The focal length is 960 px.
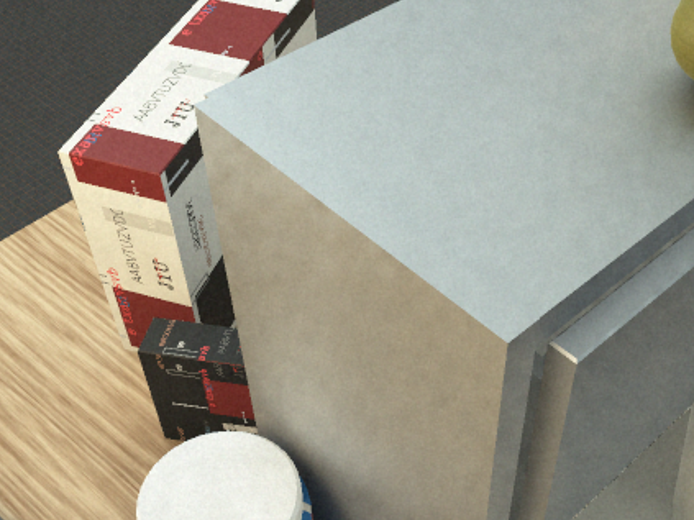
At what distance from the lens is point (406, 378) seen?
0.345 metres

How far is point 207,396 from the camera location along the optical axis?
578 mm

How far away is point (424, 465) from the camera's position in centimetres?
37.1

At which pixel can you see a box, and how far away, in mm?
[196, 379], 568 mm

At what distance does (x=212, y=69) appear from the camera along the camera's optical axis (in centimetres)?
60.7

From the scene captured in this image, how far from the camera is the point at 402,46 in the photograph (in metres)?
0.394

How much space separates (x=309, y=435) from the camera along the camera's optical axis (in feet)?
1.499

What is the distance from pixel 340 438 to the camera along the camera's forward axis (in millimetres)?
427

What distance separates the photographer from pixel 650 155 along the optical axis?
0.340 m

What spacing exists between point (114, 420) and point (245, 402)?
0.358ft

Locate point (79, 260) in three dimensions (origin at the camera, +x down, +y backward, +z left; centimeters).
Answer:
(0.1, -74.1, 19.7)

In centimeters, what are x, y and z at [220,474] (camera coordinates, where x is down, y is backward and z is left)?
(10.4, -47.0, 6.1)
